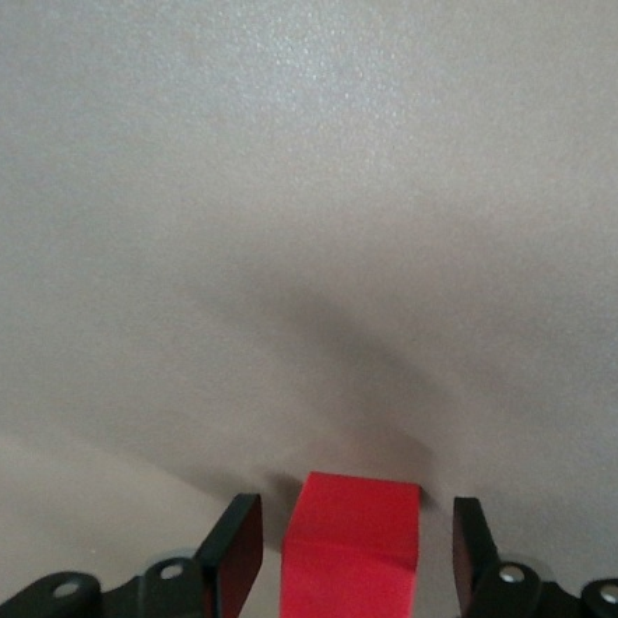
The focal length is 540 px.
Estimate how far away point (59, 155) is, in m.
0.138
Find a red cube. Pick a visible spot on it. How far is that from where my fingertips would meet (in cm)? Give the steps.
Where the fingertips would meet: at (356, 546), depth ≈ 16.4 cm
Red cube: at (351, 580), depth ≈ 13.4 cm
Ahead = object depth - fingertip depth = 13.4 - 16.4 = -3.0 cm
Right of the fingertips ≈ 0.1 cm
Down from the fingertips ≈ -0.3 cm
Straight-line distance = √(ahead² + right² + down²) = √((-3.0)² + 0.1² + (-0.3)²) = 3.0 cm
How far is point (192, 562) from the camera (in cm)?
11.9
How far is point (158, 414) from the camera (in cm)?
15.5
